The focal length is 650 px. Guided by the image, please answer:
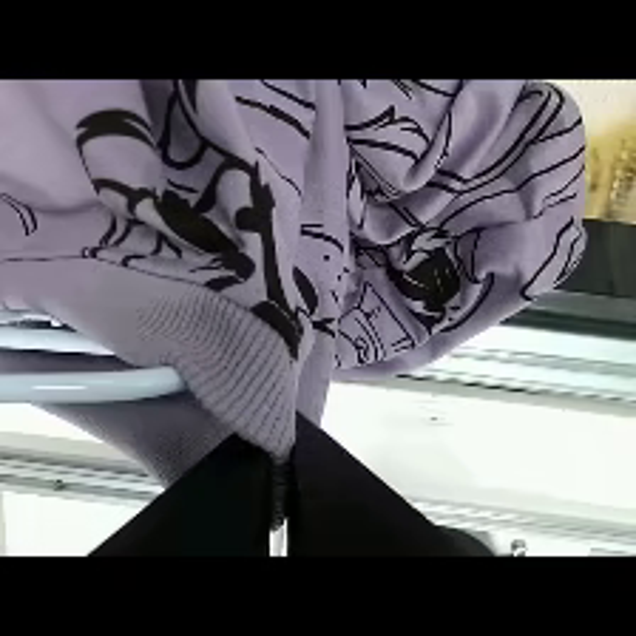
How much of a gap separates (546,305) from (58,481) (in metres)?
0.36

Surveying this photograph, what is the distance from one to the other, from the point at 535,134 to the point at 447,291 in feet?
0.28

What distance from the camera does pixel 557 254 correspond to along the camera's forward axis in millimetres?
322

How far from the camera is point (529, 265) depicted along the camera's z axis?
31.8 cm

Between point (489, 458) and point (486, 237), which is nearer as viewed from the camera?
point (486, 237)

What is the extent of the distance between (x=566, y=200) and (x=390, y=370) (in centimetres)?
12.6

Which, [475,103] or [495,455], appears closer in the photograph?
[475,103]

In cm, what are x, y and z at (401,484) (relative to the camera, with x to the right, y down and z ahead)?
(9.7, 10.1, 50.0)

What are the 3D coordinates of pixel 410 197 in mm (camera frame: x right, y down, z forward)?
(66, -76, 318)

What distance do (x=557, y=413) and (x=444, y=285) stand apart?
7.18 inches

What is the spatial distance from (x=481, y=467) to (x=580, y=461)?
0.07 meters

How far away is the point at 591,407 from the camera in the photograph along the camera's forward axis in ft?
1.52

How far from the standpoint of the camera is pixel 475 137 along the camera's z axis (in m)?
0.30

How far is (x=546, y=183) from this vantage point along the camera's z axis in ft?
1.02

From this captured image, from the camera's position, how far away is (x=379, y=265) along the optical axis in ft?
1.17

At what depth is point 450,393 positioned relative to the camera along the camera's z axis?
450 mm

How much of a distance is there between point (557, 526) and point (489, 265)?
286mm

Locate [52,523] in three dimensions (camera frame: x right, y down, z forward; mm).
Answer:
(-168, 129, 489)

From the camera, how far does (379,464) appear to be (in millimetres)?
494

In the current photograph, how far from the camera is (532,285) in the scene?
0.32 metres

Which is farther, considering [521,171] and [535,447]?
[535,447]
